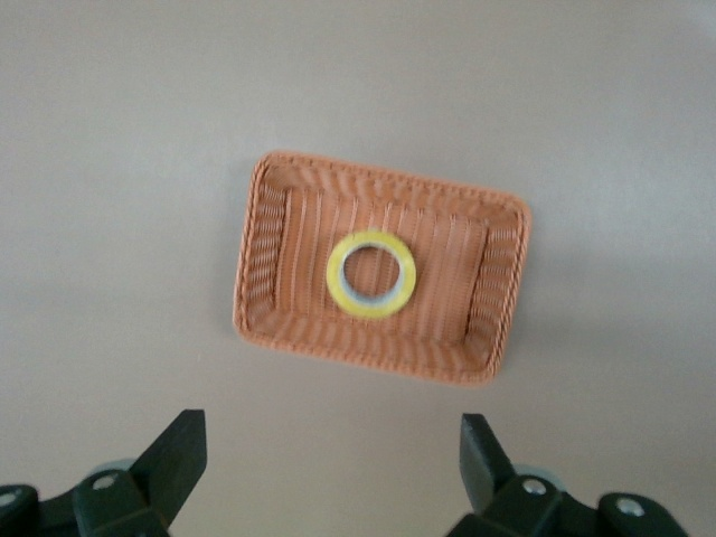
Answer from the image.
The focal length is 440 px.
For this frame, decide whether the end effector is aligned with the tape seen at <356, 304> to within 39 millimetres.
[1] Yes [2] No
[1]
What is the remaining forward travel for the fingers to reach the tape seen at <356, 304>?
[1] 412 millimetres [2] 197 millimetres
[1]
